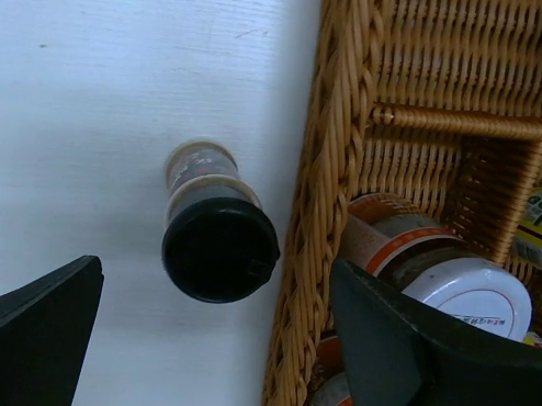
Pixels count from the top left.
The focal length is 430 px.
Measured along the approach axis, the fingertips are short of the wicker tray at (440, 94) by 12.4 centimeters.
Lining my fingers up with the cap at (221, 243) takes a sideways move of 0.3 centimeters to the right.
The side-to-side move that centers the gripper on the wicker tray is 12.3 centimeters to the right.
